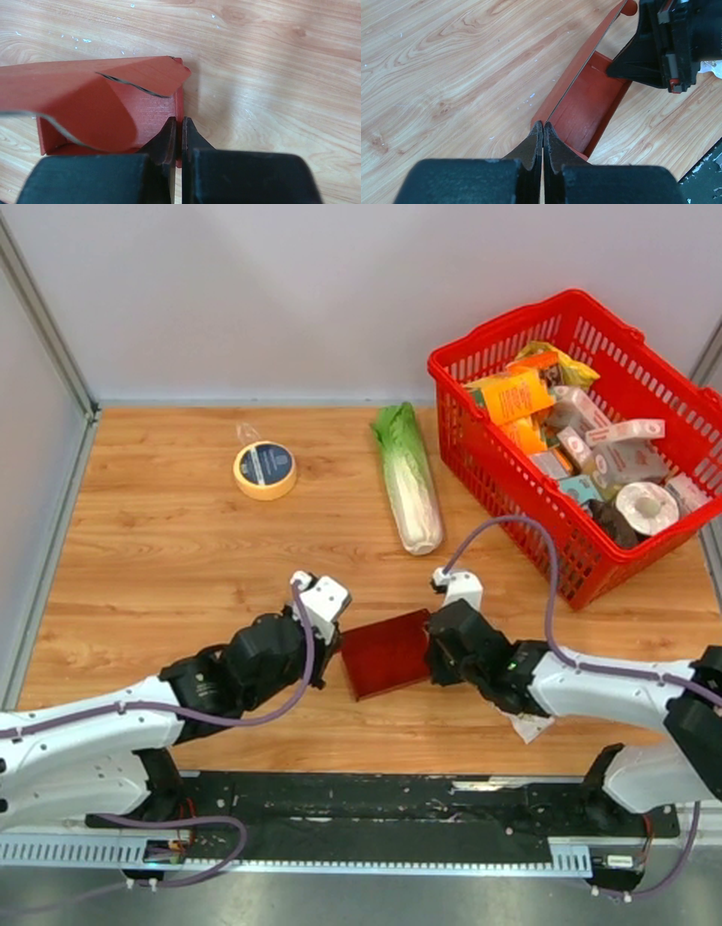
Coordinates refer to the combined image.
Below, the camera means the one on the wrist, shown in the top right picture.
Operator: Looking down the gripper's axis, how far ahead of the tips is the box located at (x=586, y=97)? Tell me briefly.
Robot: I'd say 87 mm.
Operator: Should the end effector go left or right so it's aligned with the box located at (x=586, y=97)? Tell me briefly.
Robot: Right!
